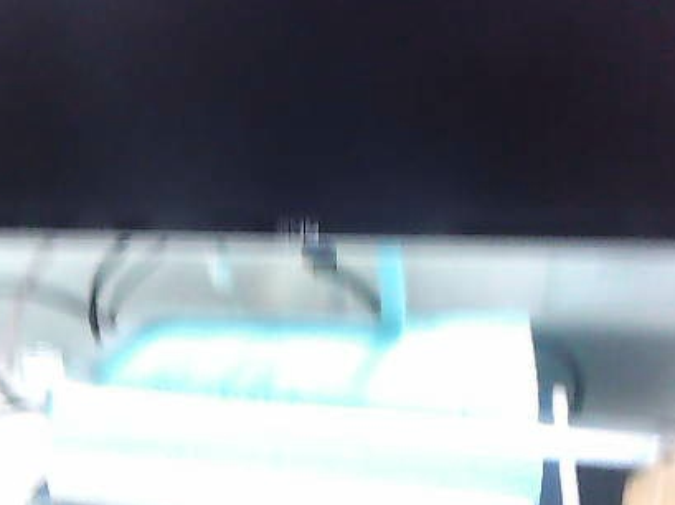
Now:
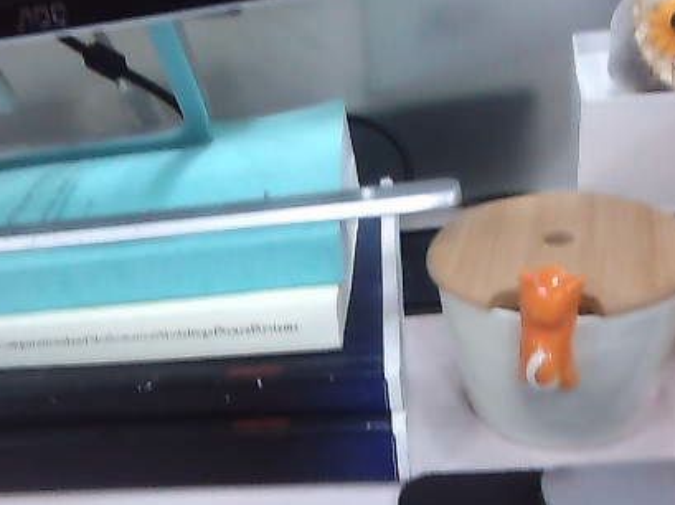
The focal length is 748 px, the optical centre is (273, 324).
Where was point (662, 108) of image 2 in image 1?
out of view
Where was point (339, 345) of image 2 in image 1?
out of view
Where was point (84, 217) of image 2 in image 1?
[294, 396]
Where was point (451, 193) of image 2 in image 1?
[652, 443]
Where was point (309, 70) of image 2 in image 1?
[493, 278]
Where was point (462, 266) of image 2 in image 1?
out of view
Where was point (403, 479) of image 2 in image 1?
out of view
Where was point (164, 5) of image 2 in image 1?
[404, 234]
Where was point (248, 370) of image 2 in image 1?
out of view
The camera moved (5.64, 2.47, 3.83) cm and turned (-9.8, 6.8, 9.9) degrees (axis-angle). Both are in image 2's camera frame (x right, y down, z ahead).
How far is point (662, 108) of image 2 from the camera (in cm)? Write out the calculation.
Same point in image 1: out of view, so can't triangulate
Estimated depth ≈ 32.4 cm
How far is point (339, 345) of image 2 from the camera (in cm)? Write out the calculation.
Same point in image 1: out of view, so can't triangulate
Estimated depth ≈ 32.7 cm
